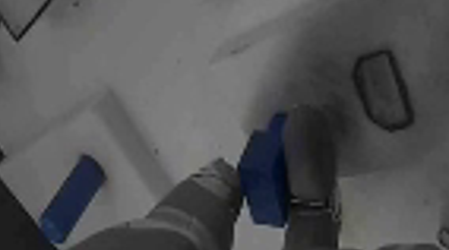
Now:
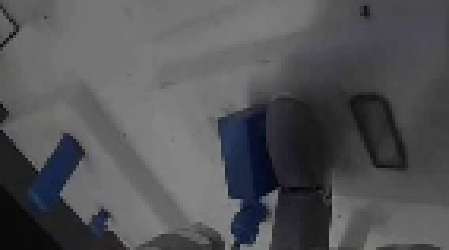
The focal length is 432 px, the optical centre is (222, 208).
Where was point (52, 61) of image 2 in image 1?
[73, 67]
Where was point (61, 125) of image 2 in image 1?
[78, 144]
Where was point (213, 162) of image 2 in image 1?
hidden
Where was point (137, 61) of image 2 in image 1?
[192, 40]
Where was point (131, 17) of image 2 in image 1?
out of view
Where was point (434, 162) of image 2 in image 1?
out of view
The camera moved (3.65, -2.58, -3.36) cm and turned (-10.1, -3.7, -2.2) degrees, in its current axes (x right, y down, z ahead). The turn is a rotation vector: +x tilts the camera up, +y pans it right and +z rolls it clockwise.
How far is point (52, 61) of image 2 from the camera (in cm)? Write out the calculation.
Match in image 1: (73, 67)
Lens distortion: too large to triangulate
Depth ≈ 21.9 cm
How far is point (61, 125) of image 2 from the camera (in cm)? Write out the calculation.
Match in image 1: (78, 144)
Lens distortion: too large to triangulate
Depth ≈ 24.0 cm
